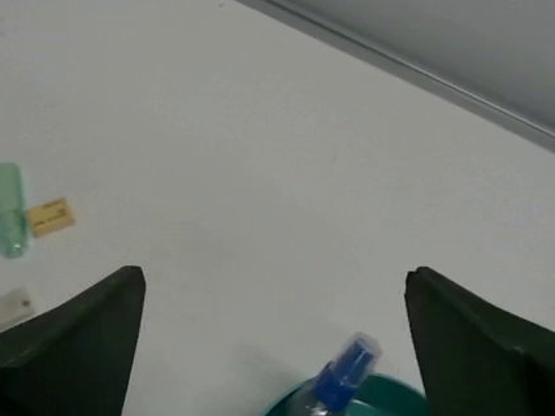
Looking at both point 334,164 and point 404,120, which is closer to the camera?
point 334,164

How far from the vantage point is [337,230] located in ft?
1.515

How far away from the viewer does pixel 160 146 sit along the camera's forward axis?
1.564 ft

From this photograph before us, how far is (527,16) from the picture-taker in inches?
20.80

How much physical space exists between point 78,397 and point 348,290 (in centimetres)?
34.9

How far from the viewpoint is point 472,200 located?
504 millimetres

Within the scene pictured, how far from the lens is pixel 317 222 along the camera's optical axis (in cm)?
46.3

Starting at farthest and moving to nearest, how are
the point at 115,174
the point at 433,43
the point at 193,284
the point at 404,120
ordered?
1. the point at 433,43
2. the point at 404,120
3. the point at 115,174
4. the point at 193,284

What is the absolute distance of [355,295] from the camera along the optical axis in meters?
0.433

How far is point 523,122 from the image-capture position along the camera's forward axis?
0.589 metres

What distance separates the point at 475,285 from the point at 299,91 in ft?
0.852

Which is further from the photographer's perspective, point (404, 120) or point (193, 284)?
point (404, 120)

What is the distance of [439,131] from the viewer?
1.781ft

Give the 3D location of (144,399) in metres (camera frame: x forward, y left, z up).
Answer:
(0.367, 0.095, -0.137)

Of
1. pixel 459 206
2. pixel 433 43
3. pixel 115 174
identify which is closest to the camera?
pixel 115 174

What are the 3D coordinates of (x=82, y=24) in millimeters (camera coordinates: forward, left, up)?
(539, 206, 195)

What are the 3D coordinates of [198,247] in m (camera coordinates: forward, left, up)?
(0.432, 0.067, -0.033)

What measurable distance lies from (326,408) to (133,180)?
0.878ft

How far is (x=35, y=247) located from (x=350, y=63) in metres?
0.374

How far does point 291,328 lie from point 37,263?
208mm

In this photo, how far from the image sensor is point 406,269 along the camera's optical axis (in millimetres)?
454

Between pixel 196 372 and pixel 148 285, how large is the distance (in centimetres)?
7.9

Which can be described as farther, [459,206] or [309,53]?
[309,53]
